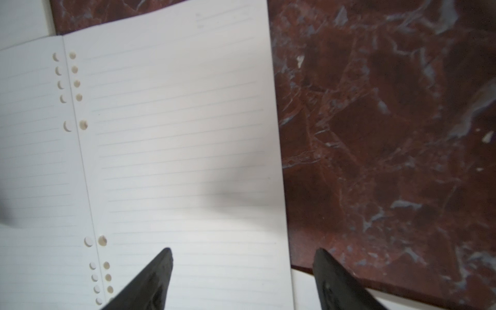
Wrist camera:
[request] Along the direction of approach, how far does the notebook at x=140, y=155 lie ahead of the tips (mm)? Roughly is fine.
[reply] about 54 mm
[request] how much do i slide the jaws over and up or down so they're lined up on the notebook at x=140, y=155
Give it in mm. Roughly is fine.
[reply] 78 mm left, 30 mm up
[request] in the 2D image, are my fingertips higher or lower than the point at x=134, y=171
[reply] lower
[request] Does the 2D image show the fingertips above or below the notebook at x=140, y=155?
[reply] below
